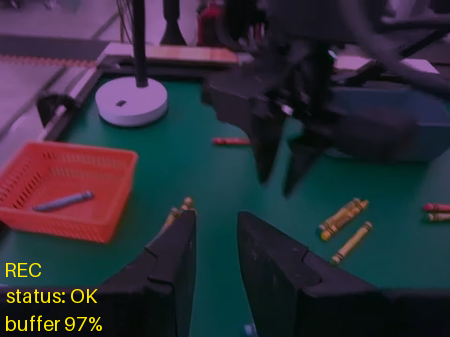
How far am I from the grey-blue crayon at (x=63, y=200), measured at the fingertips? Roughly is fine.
0.33 m
